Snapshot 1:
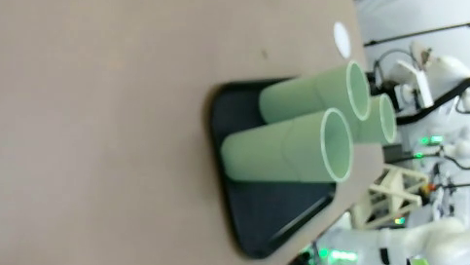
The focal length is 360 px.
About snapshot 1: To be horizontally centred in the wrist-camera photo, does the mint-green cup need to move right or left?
left
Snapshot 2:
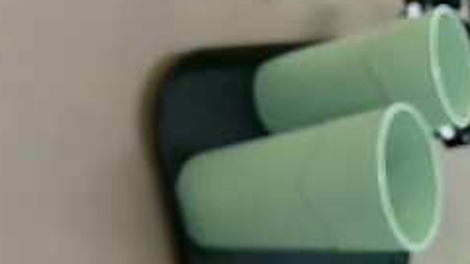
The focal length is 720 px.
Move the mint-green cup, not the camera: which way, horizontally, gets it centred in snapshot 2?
left
